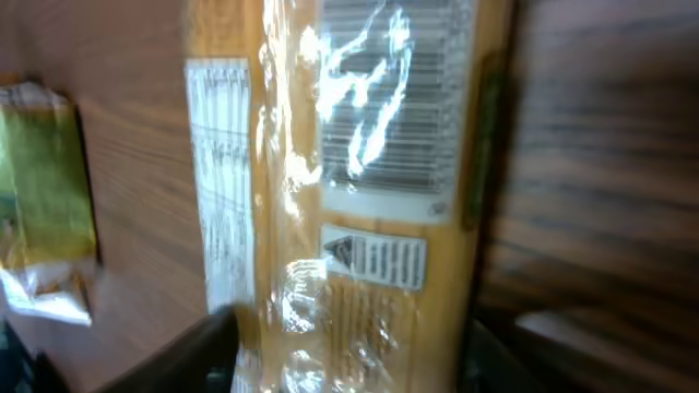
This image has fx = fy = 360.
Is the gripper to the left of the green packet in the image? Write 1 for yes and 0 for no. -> 0
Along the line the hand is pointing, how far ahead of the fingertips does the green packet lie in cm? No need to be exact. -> ~13cm
